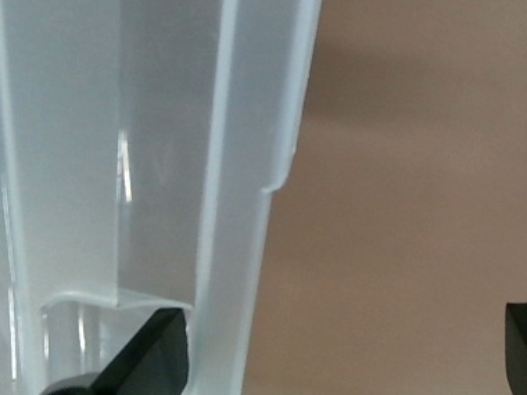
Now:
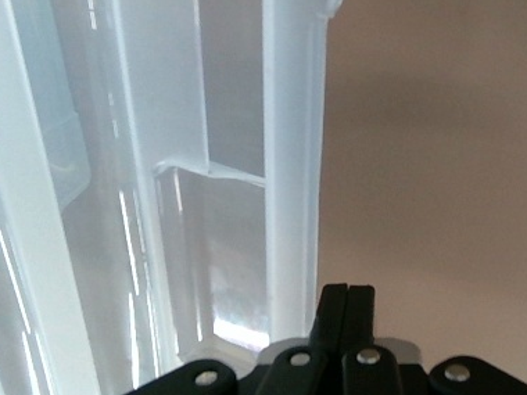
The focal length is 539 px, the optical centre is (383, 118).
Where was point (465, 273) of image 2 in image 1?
[435, 336]
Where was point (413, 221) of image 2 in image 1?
[391, 293]
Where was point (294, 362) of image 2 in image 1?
on the gripper
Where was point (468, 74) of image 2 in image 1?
[466, 166]
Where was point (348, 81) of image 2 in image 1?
[343, 168]
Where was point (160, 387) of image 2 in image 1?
on the gripper
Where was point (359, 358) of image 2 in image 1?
on the gripper
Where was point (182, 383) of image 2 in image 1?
on the gripper
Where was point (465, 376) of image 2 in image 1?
on the gripper
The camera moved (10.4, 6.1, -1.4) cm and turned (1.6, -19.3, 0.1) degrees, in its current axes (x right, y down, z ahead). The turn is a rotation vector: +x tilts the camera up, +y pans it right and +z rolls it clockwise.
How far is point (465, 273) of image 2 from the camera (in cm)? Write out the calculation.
In image 1: (435, 336)
Lens distortion: small
Without the rotation = (435, 336) rotated by (-1.6, 19.3, -0.1) degrees = (635, 376)
Parallax in x = 635 - 465 = 170 px
Pixels from centre = 635 - 383 = 252 px
Depth = (focal length * move right - pixels from centre * move ahead) / parallax = (539 * 10.4 - 252 * (-1.4)) / 170 = (5605.6 - (-352.8)) / 170 = 5958.4 / 170 = 35.0 cm
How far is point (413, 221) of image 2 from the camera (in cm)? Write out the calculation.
In image 1: (391, 293)
Lens distortion: small
Without the rotation = (391, 293) rotated by (-1.6, 19.3, -0.1) degrees = (582, 322)
Parallax in x = 582 - 413 = 169 px
Pixels from centre = 582 - 383 = 199 px
Depth = (focal length * move right - pixels from centre * move ahead) / parallax = (539 * 10.4 - 199 * (-1.4)) / 169 = (5605.6 - (-278.6)) / 169 = 5884.2 / 169 = 34.8 cm
